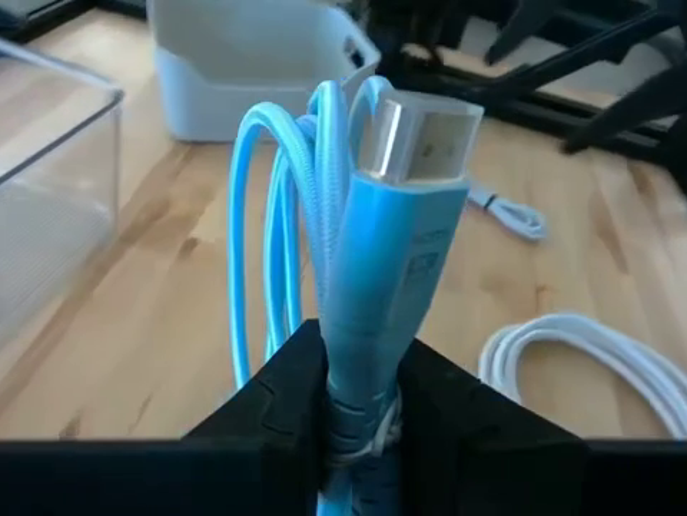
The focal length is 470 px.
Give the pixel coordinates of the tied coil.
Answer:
(276, 215)

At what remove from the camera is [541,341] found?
33.2 centimetres

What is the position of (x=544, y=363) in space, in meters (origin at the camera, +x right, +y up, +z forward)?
(0.134, -0.071, 0.319)

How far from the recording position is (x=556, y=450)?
0.041 metres

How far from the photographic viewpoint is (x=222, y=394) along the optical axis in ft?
0.833

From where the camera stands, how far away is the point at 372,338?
7.3cm

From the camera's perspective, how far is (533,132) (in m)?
0.555

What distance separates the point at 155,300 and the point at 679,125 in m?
0.582

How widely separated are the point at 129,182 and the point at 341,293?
0.338 metres

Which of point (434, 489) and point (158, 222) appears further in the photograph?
point (158, 222)

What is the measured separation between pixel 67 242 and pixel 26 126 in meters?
0.170

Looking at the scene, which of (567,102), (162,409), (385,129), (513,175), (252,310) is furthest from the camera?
(567,102)

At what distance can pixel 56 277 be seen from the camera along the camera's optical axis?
27.7 centimetres

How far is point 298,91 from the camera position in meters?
0.398

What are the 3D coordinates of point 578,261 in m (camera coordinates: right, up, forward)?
(0.198, -0.003, 0.405)

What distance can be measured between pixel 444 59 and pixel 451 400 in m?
0.634

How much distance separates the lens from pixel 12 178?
204mm

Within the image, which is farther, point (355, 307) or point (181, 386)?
point (181, 386)
